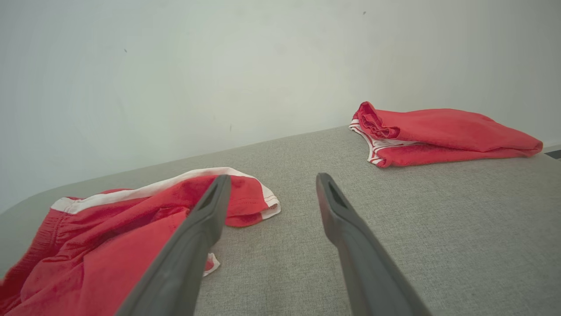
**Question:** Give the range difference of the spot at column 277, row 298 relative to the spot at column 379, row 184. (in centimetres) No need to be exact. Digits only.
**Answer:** -8

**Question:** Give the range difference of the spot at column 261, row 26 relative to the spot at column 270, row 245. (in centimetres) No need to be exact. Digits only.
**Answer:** 27

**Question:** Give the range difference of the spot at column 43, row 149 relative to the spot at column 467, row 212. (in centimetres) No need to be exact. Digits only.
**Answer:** 42

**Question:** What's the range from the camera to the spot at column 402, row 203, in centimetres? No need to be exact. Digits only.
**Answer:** 22

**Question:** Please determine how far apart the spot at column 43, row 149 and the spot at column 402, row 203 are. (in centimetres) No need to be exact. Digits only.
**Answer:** 95

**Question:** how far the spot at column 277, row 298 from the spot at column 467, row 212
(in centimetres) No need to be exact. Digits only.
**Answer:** 20

